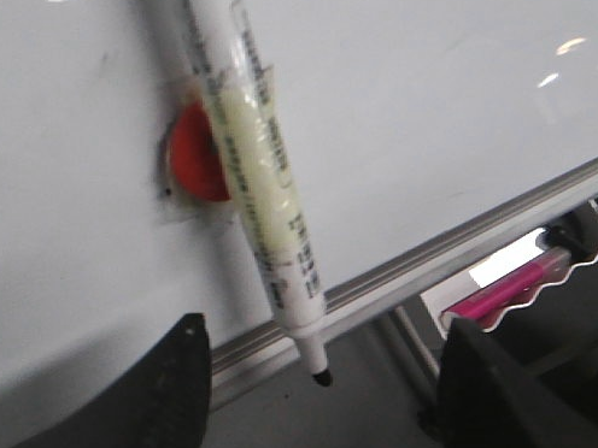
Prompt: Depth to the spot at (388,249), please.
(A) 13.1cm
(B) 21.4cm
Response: B

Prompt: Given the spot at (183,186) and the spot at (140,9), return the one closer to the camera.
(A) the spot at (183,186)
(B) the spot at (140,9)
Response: B

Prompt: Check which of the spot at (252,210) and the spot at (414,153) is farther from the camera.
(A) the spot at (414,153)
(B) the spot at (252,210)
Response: A

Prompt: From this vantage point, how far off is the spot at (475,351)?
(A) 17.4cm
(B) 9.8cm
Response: B

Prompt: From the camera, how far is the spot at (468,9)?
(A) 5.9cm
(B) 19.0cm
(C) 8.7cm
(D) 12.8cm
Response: B

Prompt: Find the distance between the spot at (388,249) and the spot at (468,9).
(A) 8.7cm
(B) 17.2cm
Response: A

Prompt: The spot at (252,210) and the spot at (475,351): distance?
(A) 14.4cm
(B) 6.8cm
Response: B

